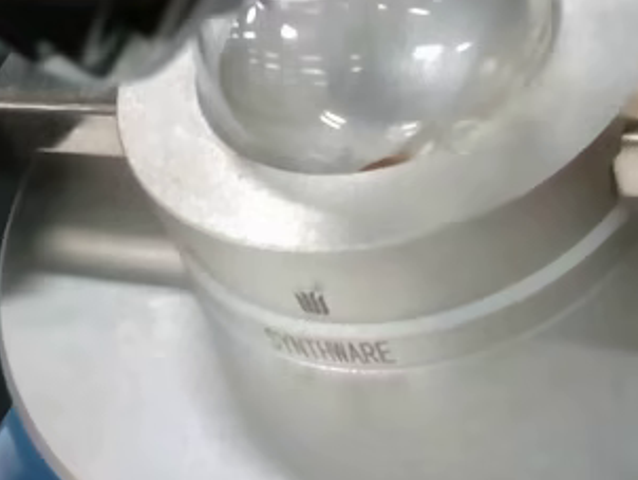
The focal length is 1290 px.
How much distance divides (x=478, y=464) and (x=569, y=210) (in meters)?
0.033

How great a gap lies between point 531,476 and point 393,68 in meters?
0.052

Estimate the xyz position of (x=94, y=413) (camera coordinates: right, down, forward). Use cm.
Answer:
(-3.2, 2.5, 18.2)

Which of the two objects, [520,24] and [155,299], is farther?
[155,299]

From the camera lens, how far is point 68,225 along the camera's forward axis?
0.677 ft

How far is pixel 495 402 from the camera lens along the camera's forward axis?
0.165 metres

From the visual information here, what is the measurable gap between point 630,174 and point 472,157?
22mm

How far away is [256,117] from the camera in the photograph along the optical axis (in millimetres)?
165

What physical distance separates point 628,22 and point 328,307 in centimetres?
5.1

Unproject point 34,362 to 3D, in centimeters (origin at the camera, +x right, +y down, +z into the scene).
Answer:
(-4.2, 1.8, 19.0)

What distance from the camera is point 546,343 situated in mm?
168

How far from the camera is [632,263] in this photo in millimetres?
172

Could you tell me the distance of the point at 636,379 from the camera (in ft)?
0.531

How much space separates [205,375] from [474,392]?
0.126 ft

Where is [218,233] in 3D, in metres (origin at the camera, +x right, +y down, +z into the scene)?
(-0.013, -0.001, 0.160)

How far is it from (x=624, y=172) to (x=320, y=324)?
42 mm

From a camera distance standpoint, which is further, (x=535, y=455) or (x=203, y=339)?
(x=203, y=339)

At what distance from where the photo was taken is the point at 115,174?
20.3 cm

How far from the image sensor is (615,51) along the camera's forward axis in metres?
0.160

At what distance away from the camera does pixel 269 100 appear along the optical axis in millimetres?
163

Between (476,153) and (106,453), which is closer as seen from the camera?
(476,153)
